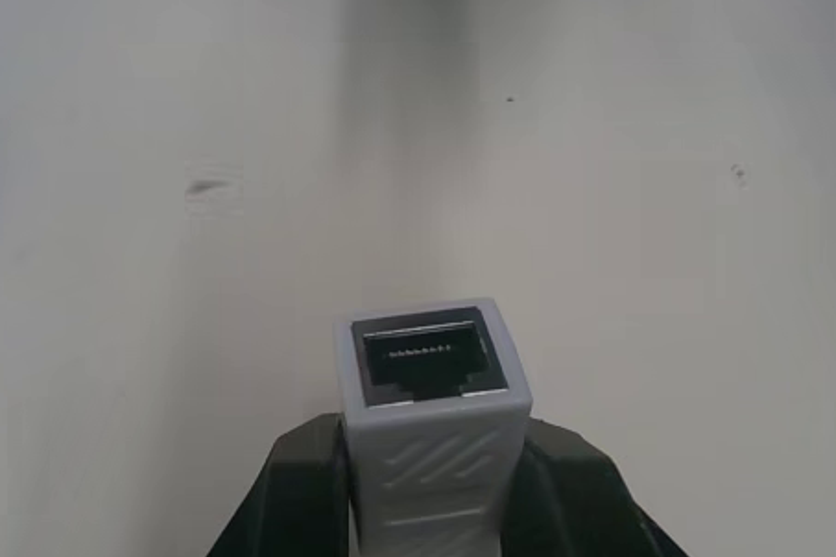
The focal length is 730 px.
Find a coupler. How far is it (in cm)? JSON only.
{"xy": [434, 408], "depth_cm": 8.0}
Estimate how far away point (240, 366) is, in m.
0.120
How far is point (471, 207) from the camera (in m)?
0.134
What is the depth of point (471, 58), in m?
0.152
